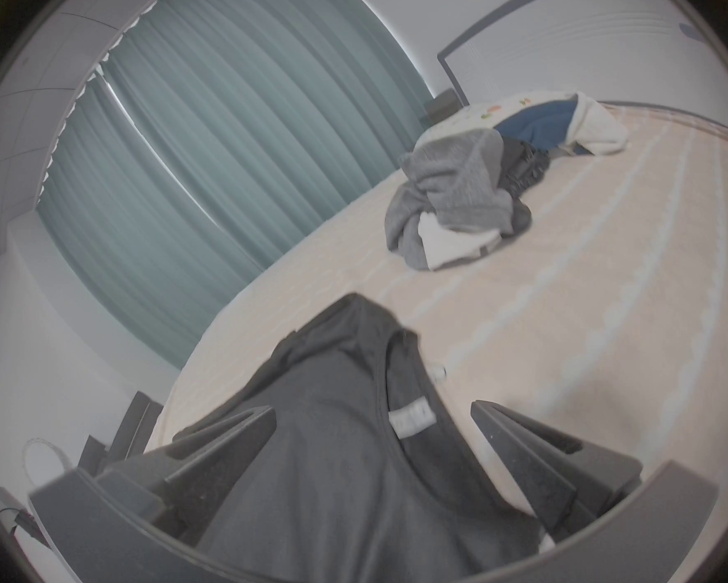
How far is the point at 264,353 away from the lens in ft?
1.313

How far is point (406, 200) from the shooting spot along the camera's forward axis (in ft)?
1.080

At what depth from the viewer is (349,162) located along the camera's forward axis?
1284mm

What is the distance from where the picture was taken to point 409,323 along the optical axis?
23.5 cm

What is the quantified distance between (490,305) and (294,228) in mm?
1451

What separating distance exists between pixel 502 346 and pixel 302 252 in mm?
831

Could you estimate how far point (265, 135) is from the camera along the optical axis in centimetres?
109.8

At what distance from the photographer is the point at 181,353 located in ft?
5.878

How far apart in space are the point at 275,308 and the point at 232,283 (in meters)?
1.284

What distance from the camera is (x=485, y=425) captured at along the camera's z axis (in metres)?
0.073

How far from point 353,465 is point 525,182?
0.444 metres

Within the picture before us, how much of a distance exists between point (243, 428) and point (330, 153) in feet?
4.945

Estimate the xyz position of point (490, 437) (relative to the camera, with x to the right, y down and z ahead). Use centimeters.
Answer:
(5.2, 5.9, 6.8)

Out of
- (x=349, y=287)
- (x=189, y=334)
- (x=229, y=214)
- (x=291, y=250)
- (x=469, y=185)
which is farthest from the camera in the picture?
(x=189, y=334)

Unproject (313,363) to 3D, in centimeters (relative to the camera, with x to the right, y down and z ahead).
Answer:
(-6.9, 9.6, 27.5)

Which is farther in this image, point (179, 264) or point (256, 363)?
point (179, 264)

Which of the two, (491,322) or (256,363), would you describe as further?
(256,363)

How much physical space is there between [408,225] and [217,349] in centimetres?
74.3

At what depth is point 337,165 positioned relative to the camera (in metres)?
1.278

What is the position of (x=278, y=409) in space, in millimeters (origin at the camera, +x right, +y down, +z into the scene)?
(-113, 153, 245)

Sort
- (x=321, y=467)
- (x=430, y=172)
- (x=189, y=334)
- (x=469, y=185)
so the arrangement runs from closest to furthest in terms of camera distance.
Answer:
1. (x=321, y=467)
2. (x=469, y=185)
3. (x=430, y=172)
4. (x=189, y=334)

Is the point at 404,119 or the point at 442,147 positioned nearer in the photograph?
the point at 442,147

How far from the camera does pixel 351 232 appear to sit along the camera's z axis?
63.7 cm
